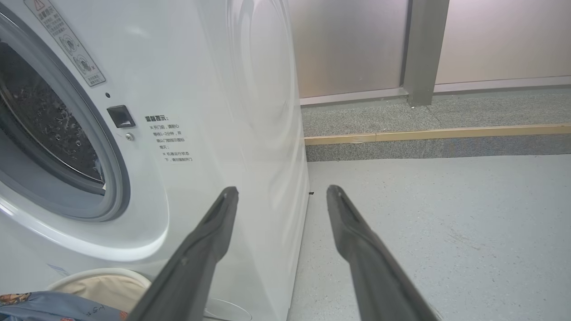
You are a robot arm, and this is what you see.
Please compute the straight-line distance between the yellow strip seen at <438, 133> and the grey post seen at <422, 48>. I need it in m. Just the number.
0.352
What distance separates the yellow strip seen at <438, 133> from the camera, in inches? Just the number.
31.2
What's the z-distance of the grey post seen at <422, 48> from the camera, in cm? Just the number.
86.3
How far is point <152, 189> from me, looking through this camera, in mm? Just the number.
274
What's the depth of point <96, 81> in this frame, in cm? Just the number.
20.1
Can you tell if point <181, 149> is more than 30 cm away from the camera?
No.
